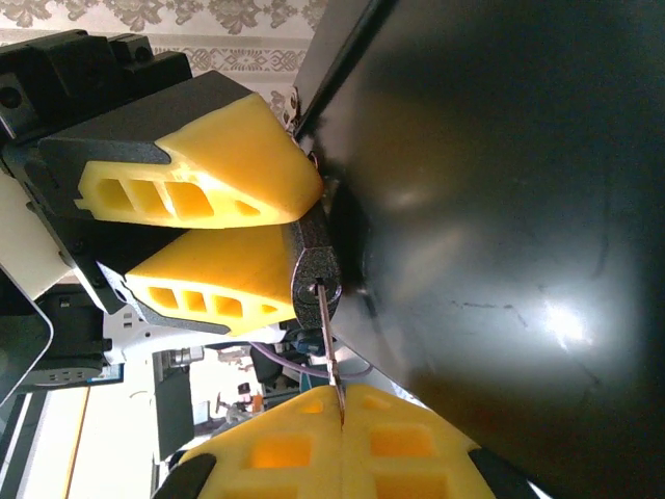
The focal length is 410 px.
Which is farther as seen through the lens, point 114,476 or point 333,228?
point 114,476

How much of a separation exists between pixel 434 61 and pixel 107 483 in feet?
14.672

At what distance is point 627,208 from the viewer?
0.040m

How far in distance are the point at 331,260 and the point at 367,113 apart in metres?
0.035

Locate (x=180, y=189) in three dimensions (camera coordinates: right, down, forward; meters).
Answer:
(-0.041, -0.016, 0.106)

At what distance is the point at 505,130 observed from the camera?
0.053 metres

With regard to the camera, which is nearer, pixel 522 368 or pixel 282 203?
pixel 522 368

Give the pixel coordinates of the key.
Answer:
[327, 348]

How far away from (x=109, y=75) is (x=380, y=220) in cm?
10.9

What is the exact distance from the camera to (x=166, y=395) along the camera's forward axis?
972 mm

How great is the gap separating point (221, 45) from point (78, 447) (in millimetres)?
4207

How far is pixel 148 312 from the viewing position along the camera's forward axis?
5.61 inches

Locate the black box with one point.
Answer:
[498,209]

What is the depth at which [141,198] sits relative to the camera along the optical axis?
0.109 m

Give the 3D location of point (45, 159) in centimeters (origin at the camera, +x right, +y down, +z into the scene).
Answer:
(-7.7, -2.4, 10.7)

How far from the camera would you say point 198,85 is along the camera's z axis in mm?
122

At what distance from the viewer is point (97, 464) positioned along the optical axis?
3541 mm

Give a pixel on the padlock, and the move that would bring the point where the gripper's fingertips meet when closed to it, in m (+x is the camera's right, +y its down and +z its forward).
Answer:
(315,272), offset (-0.006, -0.030, 0.008)

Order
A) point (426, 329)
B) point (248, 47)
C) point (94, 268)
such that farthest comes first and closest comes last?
point (248, 47) > point (94, 268) > point (426, 329)

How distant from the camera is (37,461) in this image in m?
3.475
